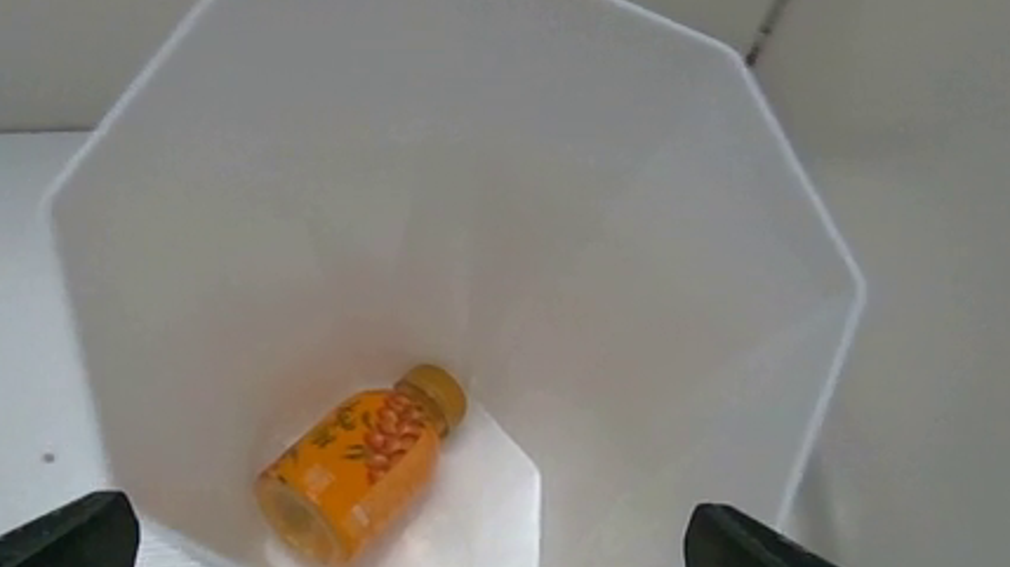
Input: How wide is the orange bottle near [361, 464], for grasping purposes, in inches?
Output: 2.4 inches
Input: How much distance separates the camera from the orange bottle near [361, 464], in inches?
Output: 17.2 inches
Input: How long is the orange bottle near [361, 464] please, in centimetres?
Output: 12.4 centimetres
